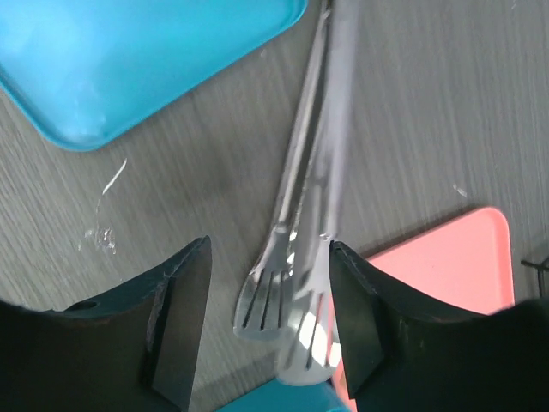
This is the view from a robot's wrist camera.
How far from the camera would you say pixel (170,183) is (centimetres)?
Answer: Roughly 21.3 cm from the viewpoint.
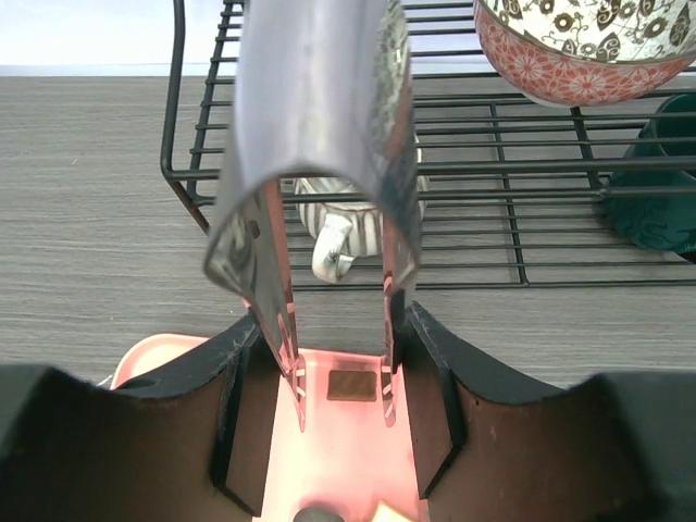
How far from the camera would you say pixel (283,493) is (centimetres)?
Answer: Roughly 28.5 cm from the viewpoint.
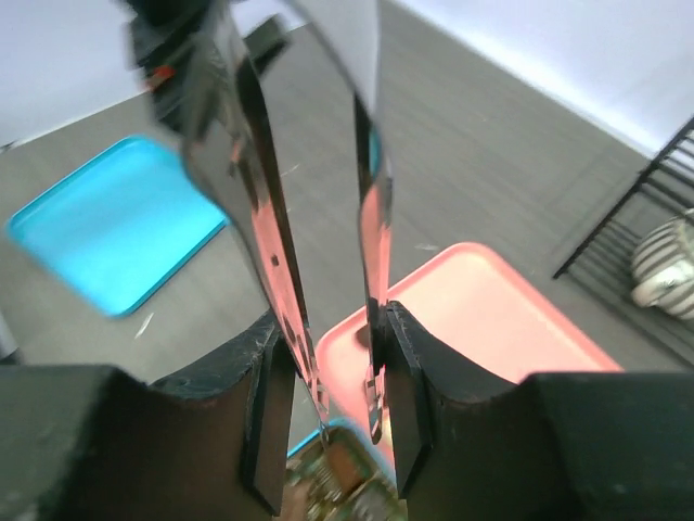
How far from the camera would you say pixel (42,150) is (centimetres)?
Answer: Roughly 51.3 cm from the viewpoint.
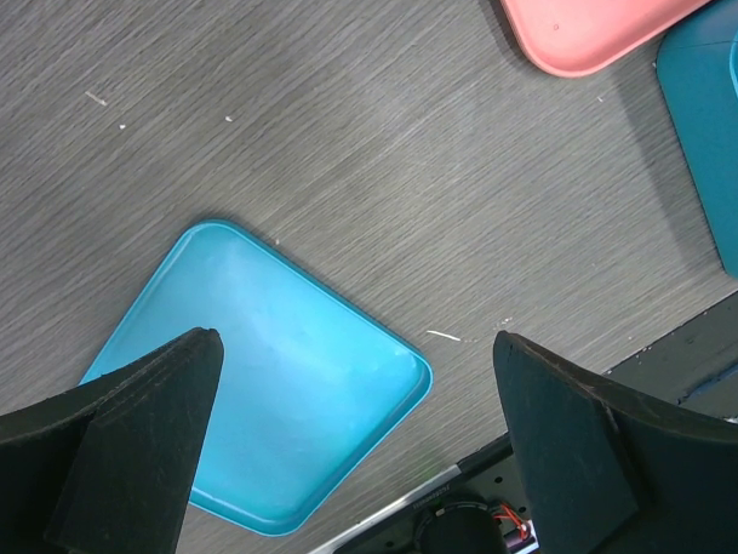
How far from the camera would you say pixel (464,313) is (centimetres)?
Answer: Roughly 31.2 cm from the viewpoint.
